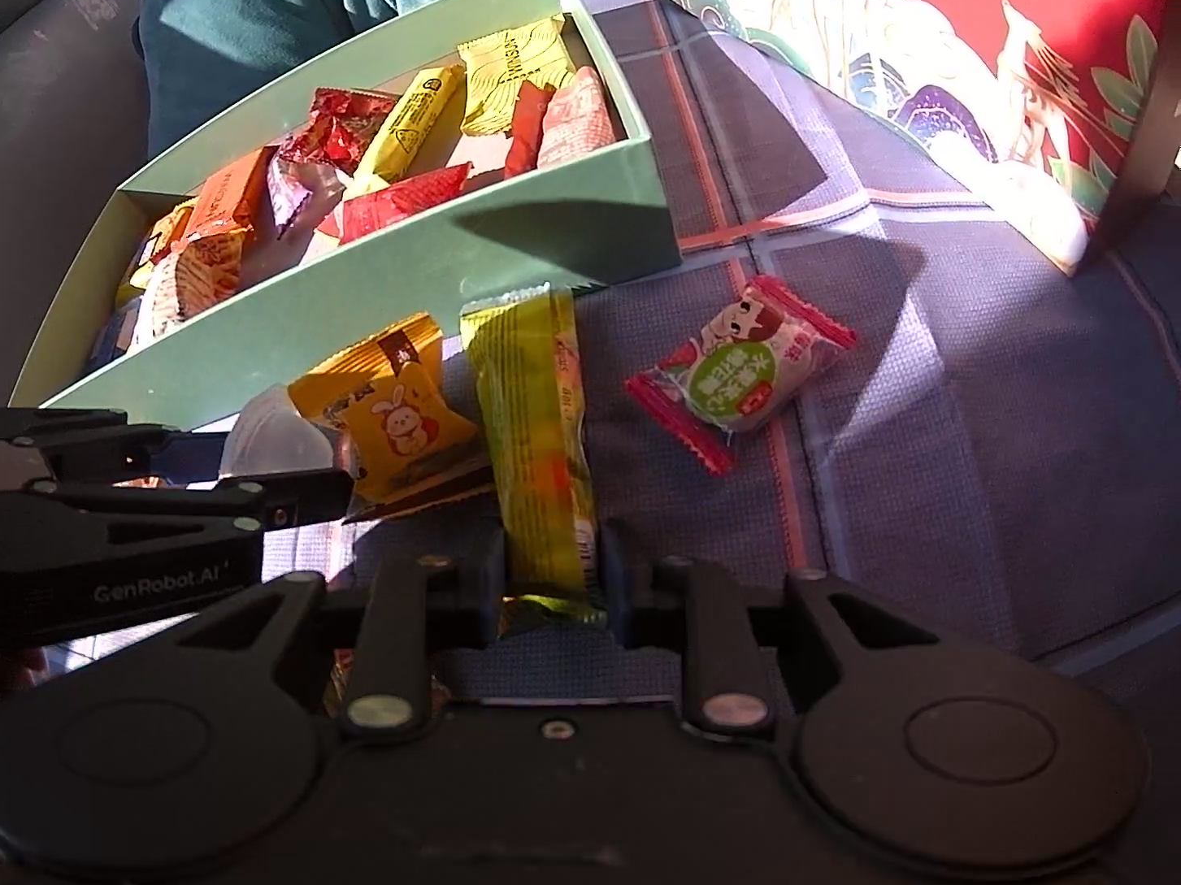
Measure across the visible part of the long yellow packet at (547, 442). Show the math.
True span ≈ 2.1 cm
Endpoints: (489, 449), (581, 439)
Span in the image = √((581 - 489)² + (449 - 439)²) = 93 px
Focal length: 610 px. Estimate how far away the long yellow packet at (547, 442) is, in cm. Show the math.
Distance = focal length · true span / span in the image = 610 · 2.1 / 93 = 13.8 cm
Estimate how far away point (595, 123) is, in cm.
24.4
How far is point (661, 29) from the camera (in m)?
0.325
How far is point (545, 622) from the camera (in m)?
0.161
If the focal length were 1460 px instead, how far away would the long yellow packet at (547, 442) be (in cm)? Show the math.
Distance = focal length · true span / span in the image = 1460 · 2.1 / 93 = 33.0 cm
